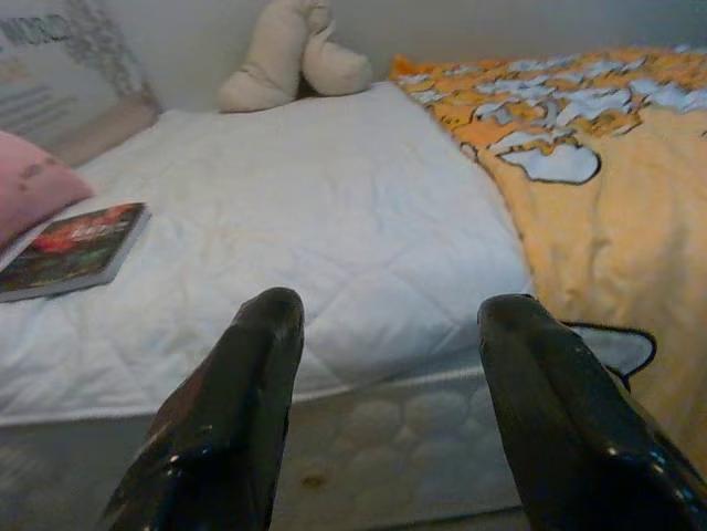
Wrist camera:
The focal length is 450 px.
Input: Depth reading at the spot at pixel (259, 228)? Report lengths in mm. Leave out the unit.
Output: 553
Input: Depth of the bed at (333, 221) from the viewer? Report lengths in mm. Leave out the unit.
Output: 546
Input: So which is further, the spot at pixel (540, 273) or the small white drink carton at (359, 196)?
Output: no small white drink carton in view
